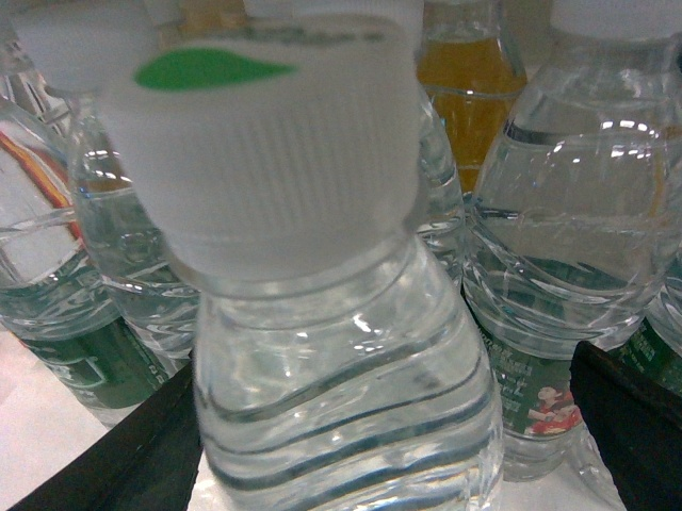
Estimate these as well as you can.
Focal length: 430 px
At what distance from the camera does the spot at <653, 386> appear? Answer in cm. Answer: 8 centimeters
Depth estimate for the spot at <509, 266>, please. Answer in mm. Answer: 132 millimeters
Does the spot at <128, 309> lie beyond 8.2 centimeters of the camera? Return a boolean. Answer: true
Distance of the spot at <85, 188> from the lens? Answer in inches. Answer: 5 inches
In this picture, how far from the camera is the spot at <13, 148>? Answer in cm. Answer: 12 centimeters
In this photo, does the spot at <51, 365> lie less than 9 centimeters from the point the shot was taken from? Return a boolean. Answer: false
